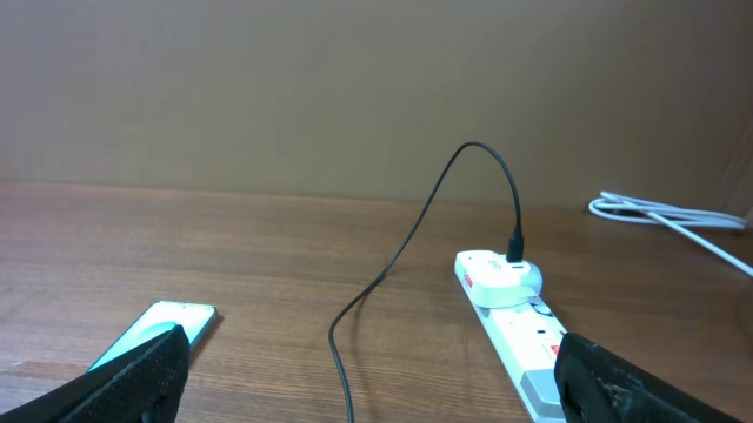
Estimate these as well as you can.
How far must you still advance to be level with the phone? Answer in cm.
22
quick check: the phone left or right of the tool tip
left
